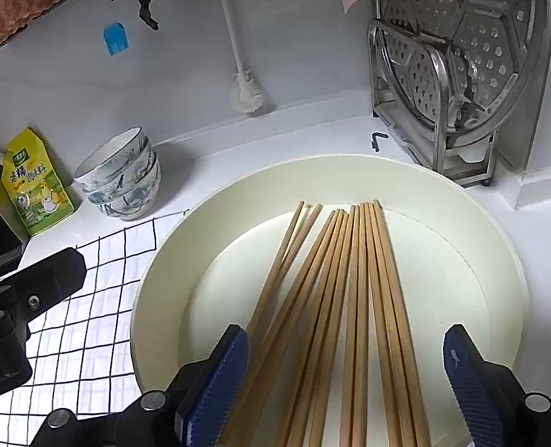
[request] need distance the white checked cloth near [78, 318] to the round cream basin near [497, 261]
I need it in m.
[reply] Approx. 0.455 meters.
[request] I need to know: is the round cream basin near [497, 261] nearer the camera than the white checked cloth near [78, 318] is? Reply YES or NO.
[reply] YES.
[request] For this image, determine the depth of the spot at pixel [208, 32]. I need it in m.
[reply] Approx. 0.434 meters.
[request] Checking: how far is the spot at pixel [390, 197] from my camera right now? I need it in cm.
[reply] Approx. 32.7 centimeters.
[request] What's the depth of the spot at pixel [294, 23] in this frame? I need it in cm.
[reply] Approx. 43.7 centimeters.
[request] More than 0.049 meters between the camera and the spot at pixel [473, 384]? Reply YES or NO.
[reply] YES.
